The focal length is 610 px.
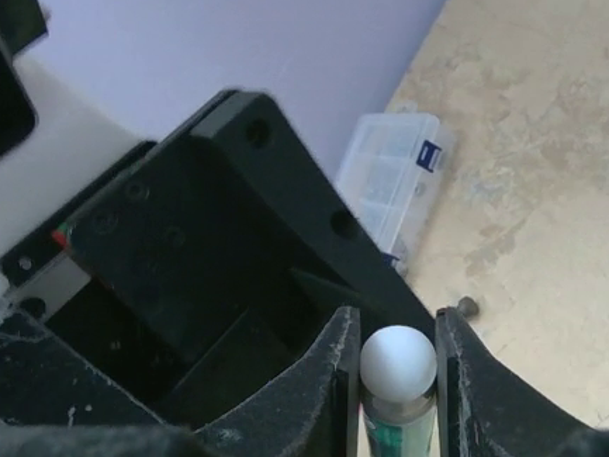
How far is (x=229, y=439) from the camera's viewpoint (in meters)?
0.081

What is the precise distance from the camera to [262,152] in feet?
0.519

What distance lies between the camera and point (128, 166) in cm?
16.5

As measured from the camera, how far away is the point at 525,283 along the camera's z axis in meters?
0.481

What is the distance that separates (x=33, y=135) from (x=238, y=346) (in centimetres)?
7.4

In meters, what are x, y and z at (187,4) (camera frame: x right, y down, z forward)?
(-0.121, -0.238, 0.690)

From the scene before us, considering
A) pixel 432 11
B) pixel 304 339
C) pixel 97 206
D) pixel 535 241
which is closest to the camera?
pixel 97 206

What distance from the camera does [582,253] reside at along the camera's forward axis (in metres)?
0.444

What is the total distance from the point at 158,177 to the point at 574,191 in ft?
1.323

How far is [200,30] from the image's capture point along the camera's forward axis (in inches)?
27.73

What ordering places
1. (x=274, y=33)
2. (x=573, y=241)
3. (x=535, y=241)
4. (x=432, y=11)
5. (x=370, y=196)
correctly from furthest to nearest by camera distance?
(x=432, y=11)
(x=274, y=33)
(x=370, y=196)
(x=535, y=241)
(x=573, y=241)

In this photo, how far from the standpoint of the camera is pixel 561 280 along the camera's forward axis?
453 mm

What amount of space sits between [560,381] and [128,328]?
0.357m

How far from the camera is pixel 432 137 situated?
60.0cm

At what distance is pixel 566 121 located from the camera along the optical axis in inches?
19.94

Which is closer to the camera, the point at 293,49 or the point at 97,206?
the point at 97,206

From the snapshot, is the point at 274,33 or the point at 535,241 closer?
the point at 535,241

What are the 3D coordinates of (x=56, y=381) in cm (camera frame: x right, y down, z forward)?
(-5.2, 3.3, 13.9)

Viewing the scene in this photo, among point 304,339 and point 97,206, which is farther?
point 304,339

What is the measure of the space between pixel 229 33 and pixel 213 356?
60.1cm

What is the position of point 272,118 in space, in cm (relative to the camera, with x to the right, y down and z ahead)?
(-0.8, -2.8, 16.0)

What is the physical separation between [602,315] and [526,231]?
0.111 m

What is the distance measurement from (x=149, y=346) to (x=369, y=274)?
0.060 metres
